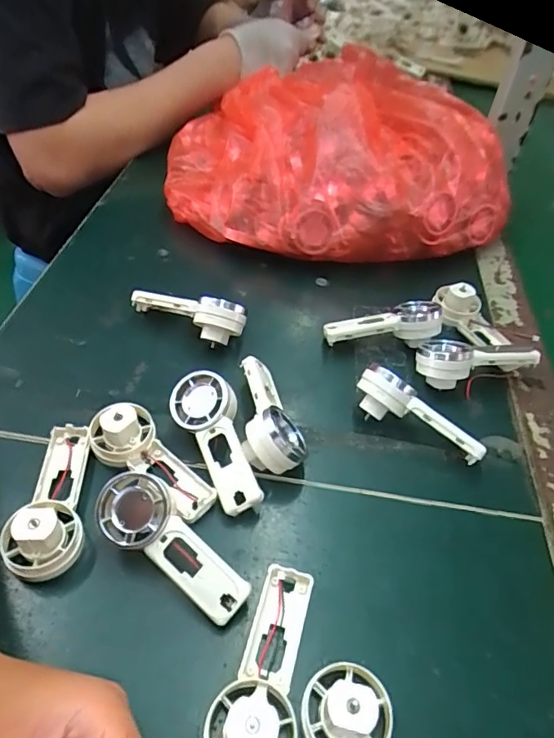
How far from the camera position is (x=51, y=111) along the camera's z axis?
524 millimetres

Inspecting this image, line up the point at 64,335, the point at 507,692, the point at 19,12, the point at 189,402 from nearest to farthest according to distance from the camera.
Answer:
the point at 507,692 → the point at 189,402 → the point at 64,335 → the point at 19,12

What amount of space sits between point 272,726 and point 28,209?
741 millimetres

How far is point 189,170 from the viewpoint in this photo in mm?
524

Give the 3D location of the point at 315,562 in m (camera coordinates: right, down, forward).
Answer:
(0.022, 0.109, 0.283)

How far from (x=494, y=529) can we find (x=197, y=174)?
42.5 cm

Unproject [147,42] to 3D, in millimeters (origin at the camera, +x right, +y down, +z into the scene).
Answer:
(-183, -462, 715)

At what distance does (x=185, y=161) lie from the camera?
20.77 inches

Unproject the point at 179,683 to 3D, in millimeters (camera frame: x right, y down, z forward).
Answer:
(-47, 151, 242)

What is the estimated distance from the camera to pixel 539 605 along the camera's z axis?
0.28 metres

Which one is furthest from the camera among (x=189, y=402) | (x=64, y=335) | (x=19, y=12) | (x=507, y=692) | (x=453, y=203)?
(x=19, y=12)

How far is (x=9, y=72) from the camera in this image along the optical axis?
508 millimetres

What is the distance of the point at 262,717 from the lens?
0.21m

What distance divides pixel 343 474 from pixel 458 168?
30.4 centimetres

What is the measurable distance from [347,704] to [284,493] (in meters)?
0.12

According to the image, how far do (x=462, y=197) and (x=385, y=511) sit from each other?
303 millimetres

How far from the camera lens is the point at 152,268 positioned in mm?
464

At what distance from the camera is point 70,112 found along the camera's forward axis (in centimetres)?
54.8

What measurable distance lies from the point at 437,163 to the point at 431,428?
0.28 metres

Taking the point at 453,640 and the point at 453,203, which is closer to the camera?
the point at 453,640

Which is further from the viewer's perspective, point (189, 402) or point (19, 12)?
point (19, 12)

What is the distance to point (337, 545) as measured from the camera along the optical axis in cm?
29.2

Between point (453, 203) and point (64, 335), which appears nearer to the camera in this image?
point (64, 335)
